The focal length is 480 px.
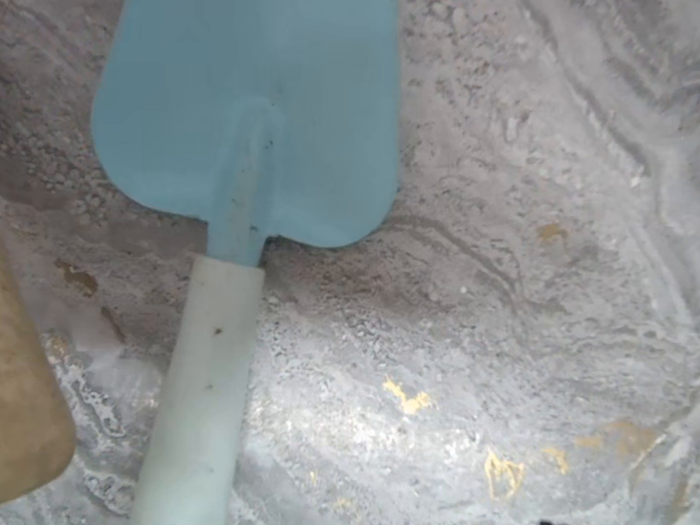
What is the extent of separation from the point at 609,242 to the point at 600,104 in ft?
0.119

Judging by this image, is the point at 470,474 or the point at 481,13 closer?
the point at 481,13

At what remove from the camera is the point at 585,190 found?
0.439 feet

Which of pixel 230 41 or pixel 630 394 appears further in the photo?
pixel 630 394

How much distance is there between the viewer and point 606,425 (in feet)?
0.494

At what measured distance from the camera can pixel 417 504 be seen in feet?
0.493

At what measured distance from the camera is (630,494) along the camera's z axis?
0.157 m

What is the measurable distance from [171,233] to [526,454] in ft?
0.404

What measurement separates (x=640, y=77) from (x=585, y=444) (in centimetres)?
10.3

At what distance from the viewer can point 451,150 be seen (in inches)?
5.06

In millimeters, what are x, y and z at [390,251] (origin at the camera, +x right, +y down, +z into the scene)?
(11, -2, 133)

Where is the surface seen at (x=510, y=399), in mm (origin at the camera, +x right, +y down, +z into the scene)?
(49, 40, 146)

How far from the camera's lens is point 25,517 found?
140 mm

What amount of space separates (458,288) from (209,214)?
0.070 m

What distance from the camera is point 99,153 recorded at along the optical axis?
12.1cm

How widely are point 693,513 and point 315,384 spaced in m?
0.138

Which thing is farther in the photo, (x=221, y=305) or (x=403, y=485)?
(x=403, y=485)

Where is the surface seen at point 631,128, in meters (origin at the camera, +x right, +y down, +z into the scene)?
(0.077, -0.034, 0.131)

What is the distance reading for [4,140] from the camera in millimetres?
119

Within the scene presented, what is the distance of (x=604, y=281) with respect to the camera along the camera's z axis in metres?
0.140

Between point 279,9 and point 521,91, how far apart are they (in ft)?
0.212
